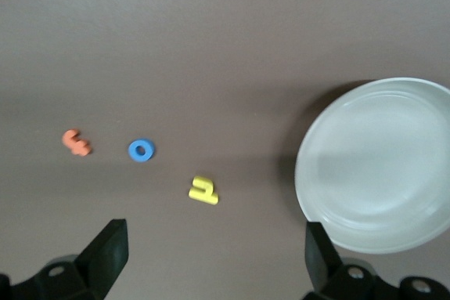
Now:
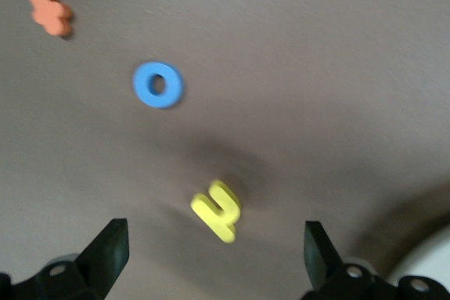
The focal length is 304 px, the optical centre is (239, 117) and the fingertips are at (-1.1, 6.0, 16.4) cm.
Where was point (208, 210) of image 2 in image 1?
[197, 193]
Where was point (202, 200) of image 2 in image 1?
[192, 190]
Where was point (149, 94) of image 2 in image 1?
[139, 156]
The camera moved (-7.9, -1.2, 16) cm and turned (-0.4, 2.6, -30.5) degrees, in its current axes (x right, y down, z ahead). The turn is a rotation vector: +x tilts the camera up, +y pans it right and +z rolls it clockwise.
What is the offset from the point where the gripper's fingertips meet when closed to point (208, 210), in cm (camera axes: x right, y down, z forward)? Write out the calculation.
In image 1: (197, 193)
Lens distortion: small
Corrected for the turn = (197, 193) rotated by (0.4, -2.6, 30.5) degrees = (151, 156)
Parallax in x = 151 - 208 = -57 px
Pixels from centre = 151 - 239 = -88 px
Depth = (focal length · move right - pixels from centre · move ahead) / parallax = (304 · (-7.9) - (-88) · 16) / (-57) = (-2401.6 - (-1408)) / (-57) = -993.6 / (-57) = 17.4 cm
Right of the camera = (x - centre x) · depth / focal length = (208 - 239) · 17.4 / 304 = -1.8 cm
Down from the camera = (y - centre y) · depth / focal length = (210 - 117) · 17.4 / 304 = 5.3 cm
From the fingertips = (right, down, depth) - fingertips = (-1.8, 5.3, 17.4) - (-1.1, 6.0, 16.4) = (-0.7, -0.7, 1.0) cm
Would the fingertips close on that exact spot? maybe
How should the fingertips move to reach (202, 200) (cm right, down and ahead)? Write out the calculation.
In image 1: (192, 190)
Lens distortion: small
Corrected for the turn = (192, 190) rotated by (0.4, -2.6, 30.5) degrees = (148, 151)
Parallax in x = 148 - 202 = -54 px
Pixels from centre = 148 - 239 = -91 px
Depth = (focal length · move right - pixels from centre · move ahead) / parallax = (304 · (-7.9) - (-91) · 16) / (-54) = (-2401.6 - (-1456)) / (-54) = -945.6 / (-54) = 17.5 cm
Right of the camera = (x - centre x) · depth / focal length = (202 - 239) · 17.5 / 304 = -2.1 cm
Down from the camera = (y - centre y) · depth / focal length = (200 - 117) · 17.5 / 304 = 4.8 cm
From the fingertips = (right, down, depth) - fingertips = (-2.1, 4.8, 17.5) - (-1.1, 6.0, 16.4) = (-1.0, -1.2, 1.1) cm
Would the fingertips close on that exact spot? maybe
